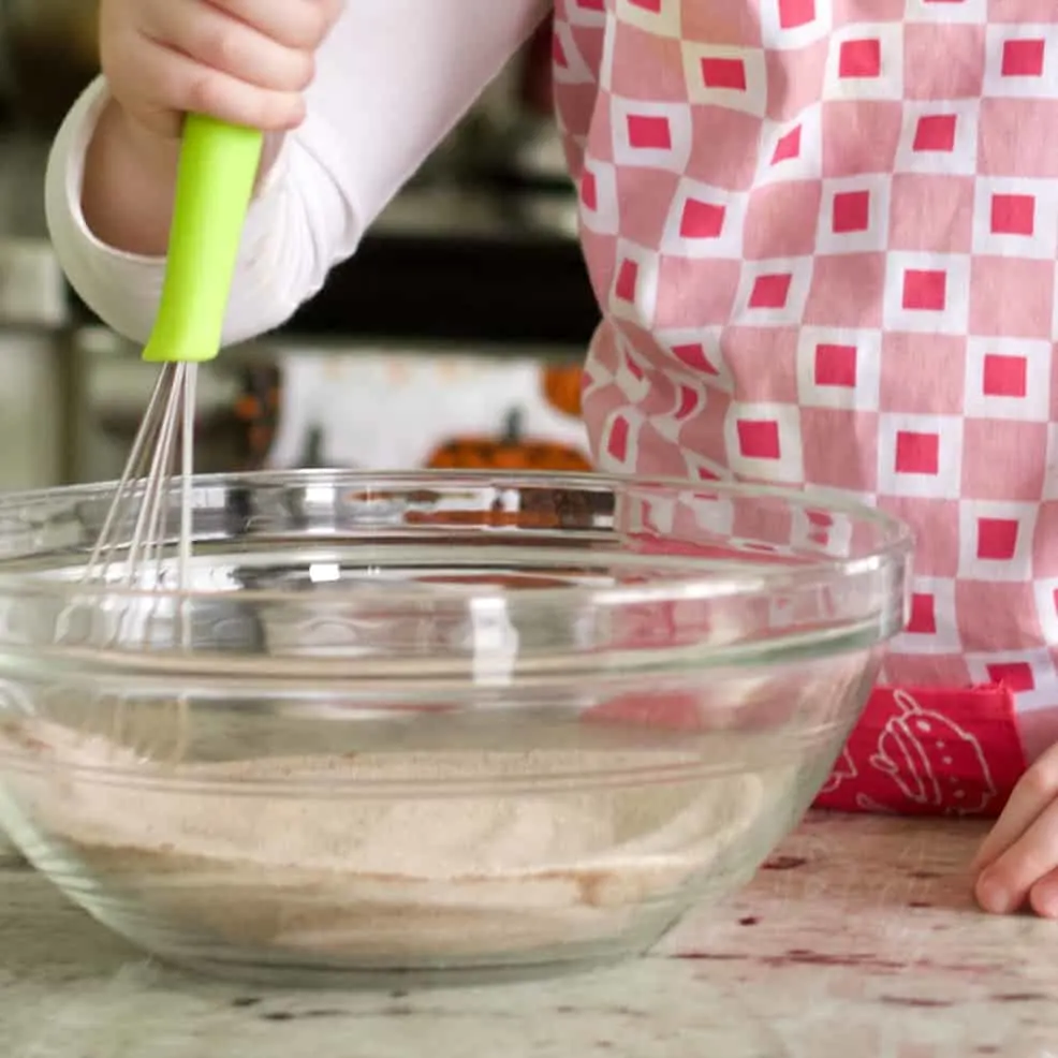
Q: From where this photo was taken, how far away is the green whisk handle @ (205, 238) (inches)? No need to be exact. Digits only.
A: 27
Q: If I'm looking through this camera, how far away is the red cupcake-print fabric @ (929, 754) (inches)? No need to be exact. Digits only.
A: 33
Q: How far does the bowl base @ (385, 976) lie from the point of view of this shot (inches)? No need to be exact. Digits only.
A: 25
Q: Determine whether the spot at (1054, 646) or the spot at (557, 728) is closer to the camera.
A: spot at (557, 728)
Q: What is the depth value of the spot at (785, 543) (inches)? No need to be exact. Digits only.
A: 29
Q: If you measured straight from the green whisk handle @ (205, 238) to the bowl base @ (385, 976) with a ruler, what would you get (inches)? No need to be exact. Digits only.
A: 7
